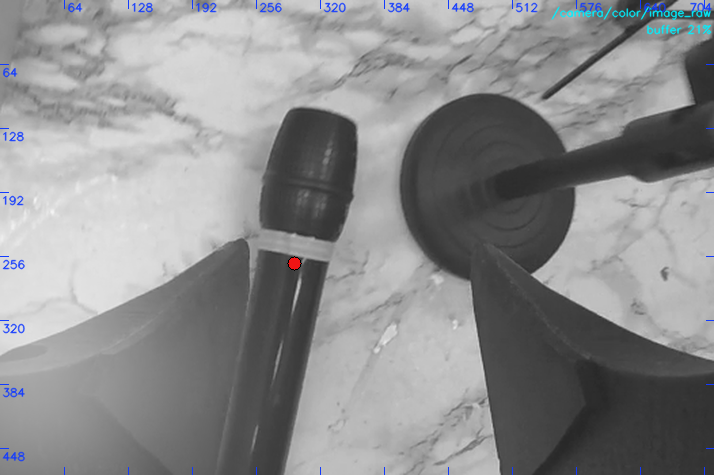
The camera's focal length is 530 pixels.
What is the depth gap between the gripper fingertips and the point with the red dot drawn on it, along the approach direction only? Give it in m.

0.049

